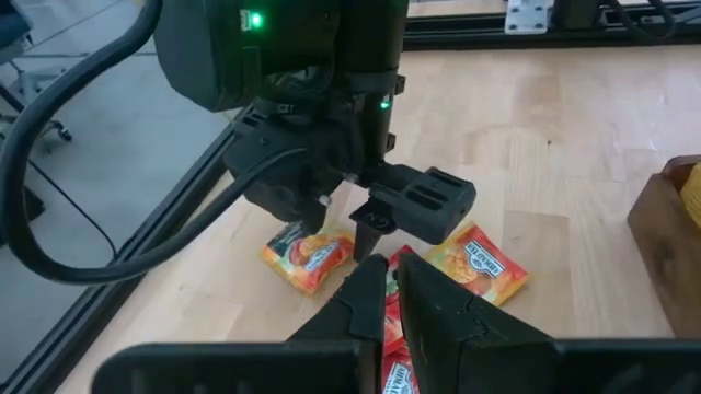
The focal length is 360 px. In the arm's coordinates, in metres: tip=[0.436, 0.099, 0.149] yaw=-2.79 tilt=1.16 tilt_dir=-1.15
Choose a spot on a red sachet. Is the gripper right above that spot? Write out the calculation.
Red sachet: at (400, 371)
Going straight down, the gripper lands: below the image
Gap right in the image ≈ -0.004 m
Gap up in the image ≈ 0.018 m
Image right, in the arm's axes = (cos(yaw), sin(yaw)) = (cos(-2.79), sin(-2.79)) = (-0.939, -0.344)
Image up, in the arm's axes = (-sin(yaw), cos(yaw)) = (0.344, -0.939)
Move = gap right × image right + gap up × image up = -0.004 × (-0.939, -0.344) + 0.018 × (0.344, -0.939) = (0.010, -0.016) m
Goal = tip + move = (0.436, 0.099) + (0.010, -0.016) = (0.446, 0.083) m
Distance to move = √(0.010² + (-0.016)²) = 0.019 m
Lined up (within 0.02 m)? 0.019 < 0.02, so yes
